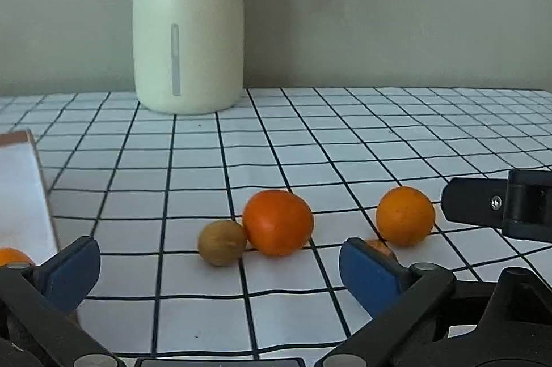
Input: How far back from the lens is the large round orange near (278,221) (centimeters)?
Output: 23 centimeters.
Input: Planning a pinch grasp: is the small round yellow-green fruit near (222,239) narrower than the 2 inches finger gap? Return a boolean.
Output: True
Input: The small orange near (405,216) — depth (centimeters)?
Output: 24 centimeters.
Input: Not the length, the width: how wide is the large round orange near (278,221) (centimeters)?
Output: 4 centimeters.
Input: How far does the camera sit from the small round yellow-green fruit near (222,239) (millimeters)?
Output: 233 millimeters.
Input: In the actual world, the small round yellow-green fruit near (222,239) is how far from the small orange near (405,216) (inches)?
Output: 4 inches.
